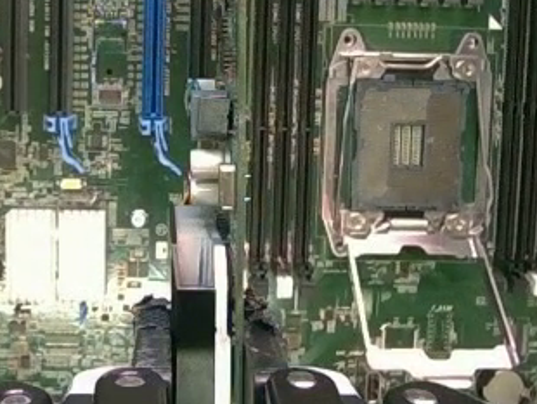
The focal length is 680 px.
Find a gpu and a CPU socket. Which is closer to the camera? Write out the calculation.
Gpu: at (198, 385), depth ≈ 12.9 cm
CPU socket: at (404, 143), depth ≈ 30.7 cm
Comparison: 12.9 < 30.7
Closer to the camera: gpu
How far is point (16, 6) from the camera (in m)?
0.299
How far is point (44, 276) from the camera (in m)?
0.305
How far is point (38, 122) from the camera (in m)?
0.304
